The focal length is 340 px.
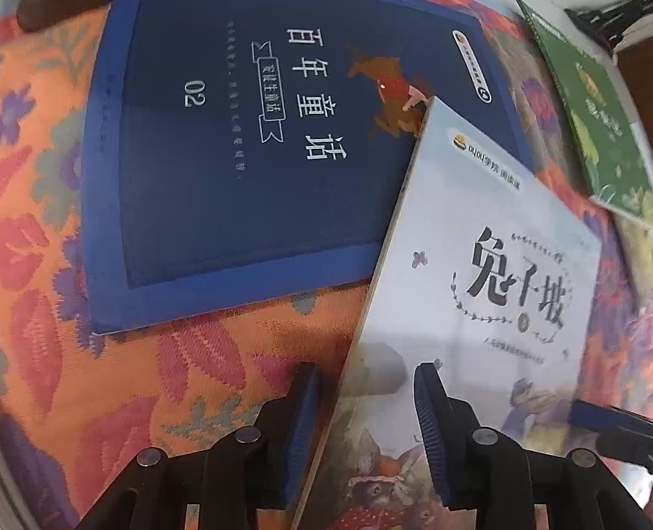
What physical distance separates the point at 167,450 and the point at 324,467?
0.058m

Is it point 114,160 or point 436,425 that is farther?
point 114,160

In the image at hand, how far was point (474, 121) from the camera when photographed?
0.502 feet

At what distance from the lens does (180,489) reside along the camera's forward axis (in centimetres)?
6.2

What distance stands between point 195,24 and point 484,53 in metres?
0.170

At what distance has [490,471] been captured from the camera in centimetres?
5.5

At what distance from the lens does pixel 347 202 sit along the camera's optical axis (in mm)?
126

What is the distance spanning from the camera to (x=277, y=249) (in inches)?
4.54

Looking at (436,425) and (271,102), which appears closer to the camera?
(436,425)

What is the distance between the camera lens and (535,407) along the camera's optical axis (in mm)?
148

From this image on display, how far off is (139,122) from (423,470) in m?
0.180

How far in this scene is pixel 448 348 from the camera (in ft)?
0.429

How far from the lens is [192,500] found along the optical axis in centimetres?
6.2

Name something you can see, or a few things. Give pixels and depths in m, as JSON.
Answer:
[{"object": "blue book", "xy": [237, 151], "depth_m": 0.114}]

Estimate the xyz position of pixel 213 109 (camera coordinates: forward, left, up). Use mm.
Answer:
(112, 44, 59)

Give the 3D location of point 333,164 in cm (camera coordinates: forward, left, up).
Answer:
(12.5, -0.2, 3.9)

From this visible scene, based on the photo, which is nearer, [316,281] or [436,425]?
[436,425]

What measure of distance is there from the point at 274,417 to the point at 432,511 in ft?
0.341
